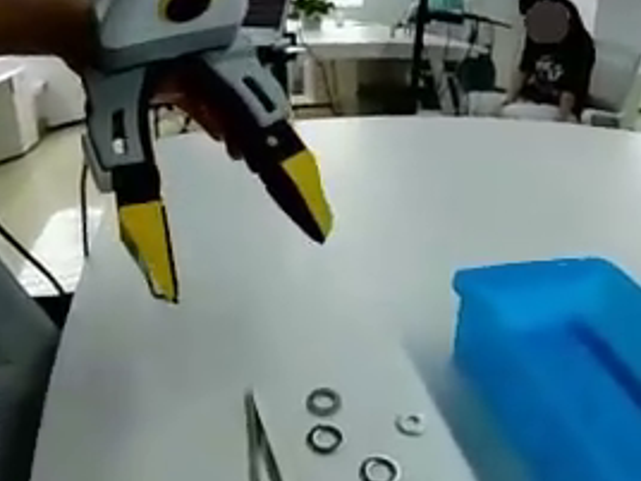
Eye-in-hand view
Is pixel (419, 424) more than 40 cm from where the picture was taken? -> No.
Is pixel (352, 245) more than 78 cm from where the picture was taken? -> No.
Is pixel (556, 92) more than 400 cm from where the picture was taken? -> No.
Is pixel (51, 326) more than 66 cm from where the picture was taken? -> No.
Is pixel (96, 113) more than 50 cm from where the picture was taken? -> No.
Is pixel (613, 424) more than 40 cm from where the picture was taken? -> No.
